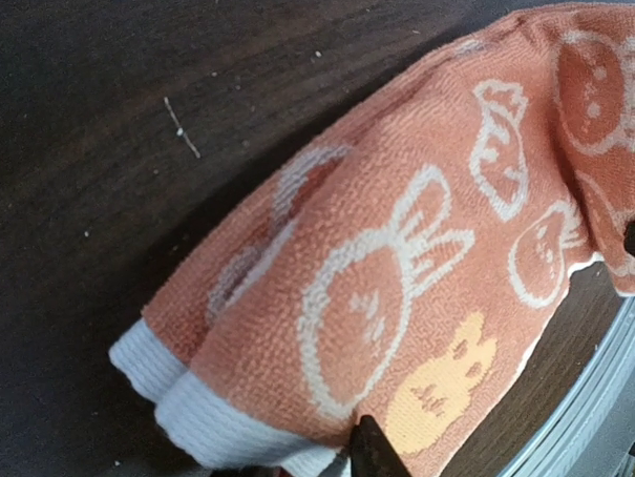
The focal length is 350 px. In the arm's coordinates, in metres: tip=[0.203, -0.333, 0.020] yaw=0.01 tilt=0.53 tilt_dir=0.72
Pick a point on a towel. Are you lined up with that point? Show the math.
Towel: pixel (386, 282)
Where the gripper would land: (311, 431)
Gap right in the image ≈ 0.013 m
Gap up in the image ≈ 0.046 m
Image right, in the arm's axes = (cos(yaw), sin(yaw)) = (cos(0.01), sin(0.01)) = (1.000, 0.010)
Image up, in the arm's axes = (-sin(yaw), cos(yaw)) = (-0.010, 1.000)
Move = gap right × image right + gap up × image up = 0.013 × (1.000, 0.010) + 0.046 × (-0.010, 1.000) = (0.013, 0.046) m
Goal = tip + move = (0.203, -0.333) + (0.013, 0.046) = (0.216, -0.287) m
Length of the move = √(0.013² + 0.046²) = 0.048 m
Lined up (within 0.02 m)? 0.048 ≥ 0.02, so no
